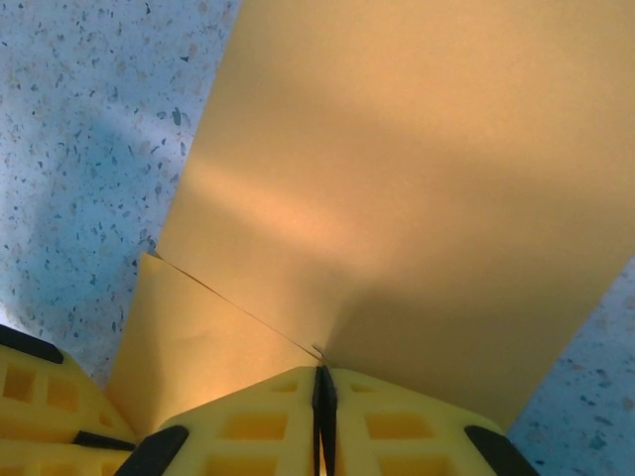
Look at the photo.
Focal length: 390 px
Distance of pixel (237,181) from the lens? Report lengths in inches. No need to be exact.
From the viewpoint of this photo, pixel (237,181) is 4in away.
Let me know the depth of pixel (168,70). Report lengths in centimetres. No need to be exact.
Looking through the camera, pixel (168,70) is about 11cm away.
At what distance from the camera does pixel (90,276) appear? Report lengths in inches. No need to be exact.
The range from the camera to pixel (90,276) is 5in.
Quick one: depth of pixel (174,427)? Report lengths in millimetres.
In camera coordinates, pixel (174,427) has a depth of 63mm.
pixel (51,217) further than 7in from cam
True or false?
false
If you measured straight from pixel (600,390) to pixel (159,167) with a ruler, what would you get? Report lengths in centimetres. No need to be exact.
From pixel (600,390) to pixel (159,167) it is 12cm.
